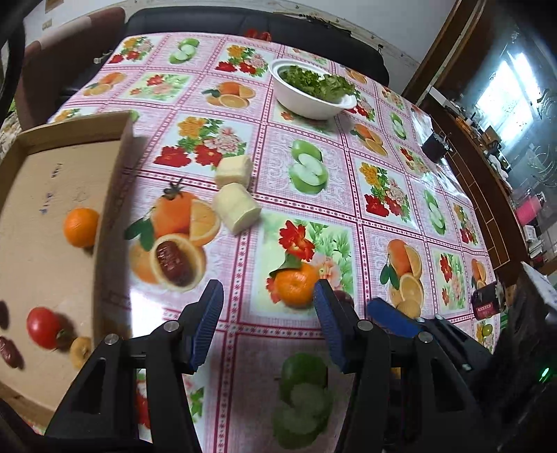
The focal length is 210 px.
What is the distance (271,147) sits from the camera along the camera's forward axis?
24.4 centimetres

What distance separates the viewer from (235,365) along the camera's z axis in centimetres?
13.1

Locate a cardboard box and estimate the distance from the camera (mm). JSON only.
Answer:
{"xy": [115, 143], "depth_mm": 189}

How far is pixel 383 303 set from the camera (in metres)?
0.15

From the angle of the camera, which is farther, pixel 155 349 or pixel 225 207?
pixel 225 207

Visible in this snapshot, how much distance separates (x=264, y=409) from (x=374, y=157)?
0.35 meters

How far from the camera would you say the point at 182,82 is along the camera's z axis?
10.79 inches

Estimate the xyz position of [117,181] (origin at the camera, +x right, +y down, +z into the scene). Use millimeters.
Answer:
(-138, -44, 159)

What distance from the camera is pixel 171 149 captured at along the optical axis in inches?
8.17

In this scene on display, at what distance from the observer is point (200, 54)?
0.970 ft

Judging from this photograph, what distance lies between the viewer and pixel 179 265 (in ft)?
0.46

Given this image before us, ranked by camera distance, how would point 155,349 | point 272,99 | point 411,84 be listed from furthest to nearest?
point 411,84, point 272,99, point 155,349

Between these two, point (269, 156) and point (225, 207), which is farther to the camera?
point (269, 156)

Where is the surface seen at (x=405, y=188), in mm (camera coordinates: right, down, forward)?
(219, -64, 287)

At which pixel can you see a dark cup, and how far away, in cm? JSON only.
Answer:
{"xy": [435, 146], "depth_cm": 36.5}

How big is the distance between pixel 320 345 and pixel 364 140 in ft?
1.04

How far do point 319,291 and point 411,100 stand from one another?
173.4 cm

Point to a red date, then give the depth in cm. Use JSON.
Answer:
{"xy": [173, 260], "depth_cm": 13.9}

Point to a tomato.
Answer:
(42, 326)

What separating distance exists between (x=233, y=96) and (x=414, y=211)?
32.8 centimetres

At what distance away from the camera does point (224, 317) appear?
5.78 inches
